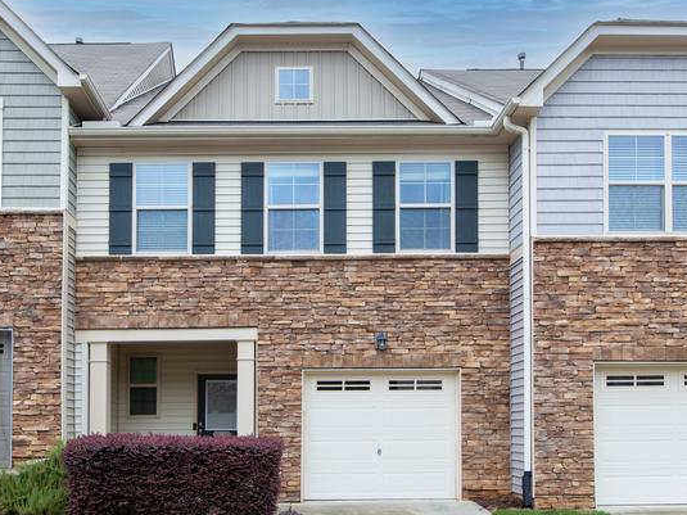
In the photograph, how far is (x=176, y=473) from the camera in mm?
10604

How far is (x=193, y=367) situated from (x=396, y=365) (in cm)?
389

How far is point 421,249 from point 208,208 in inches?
130

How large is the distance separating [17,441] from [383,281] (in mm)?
5772

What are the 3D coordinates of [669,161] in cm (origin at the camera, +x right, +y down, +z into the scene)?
(465, -137, 1377)

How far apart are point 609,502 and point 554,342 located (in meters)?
2.40

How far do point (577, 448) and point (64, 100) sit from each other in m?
8.78

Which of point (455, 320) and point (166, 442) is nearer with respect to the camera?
point (166, 442)

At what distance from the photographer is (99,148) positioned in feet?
46.1

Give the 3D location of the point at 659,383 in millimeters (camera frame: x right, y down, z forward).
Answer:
(4537, 1814, 13856)

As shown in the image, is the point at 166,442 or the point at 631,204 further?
the point at 631,204

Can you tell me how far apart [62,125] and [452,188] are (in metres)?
5.89

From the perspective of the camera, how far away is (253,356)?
14.0 metres

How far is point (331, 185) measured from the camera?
47.0 feet

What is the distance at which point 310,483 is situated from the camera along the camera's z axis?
13961mm

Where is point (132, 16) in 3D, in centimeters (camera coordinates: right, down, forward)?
(-580, -665, 2557)

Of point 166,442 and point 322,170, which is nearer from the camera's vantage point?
point 166,442

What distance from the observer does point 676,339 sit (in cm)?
1367

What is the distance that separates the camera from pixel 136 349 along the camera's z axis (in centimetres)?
1596

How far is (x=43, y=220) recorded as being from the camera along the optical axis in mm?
13194

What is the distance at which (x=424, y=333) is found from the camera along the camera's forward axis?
46.5 feet
